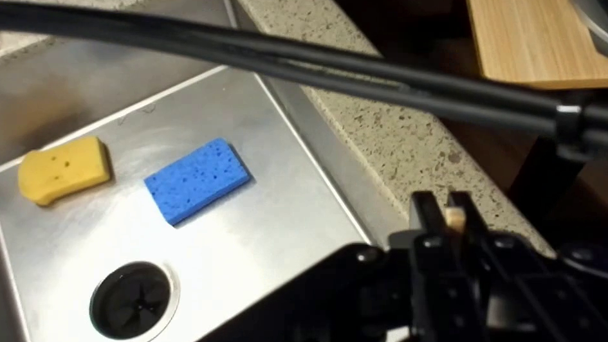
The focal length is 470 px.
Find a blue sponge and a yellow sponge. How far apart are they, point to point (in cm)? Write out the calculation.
Blue sponge: at (197, 182), depth ≈ 58.3 cm
Yellow sponge: at (65, 170), depth ≈ 59.1 cm
Offset in the image plane ≈ 16.8 cm
Depth offset = 59.1 − 58.3 = 0.8 cm
Distance = √(offset in the image plane² + depth offset²) = √(16.8² + 0.8²) = 16.8 cm
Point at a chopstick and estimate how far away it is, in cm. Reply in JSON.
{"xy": [455, 220], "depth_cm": 15.6}
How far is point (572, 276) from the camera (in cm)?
11.6
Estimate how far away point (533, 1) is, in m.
0.588
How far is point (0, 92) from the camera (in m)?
0.540
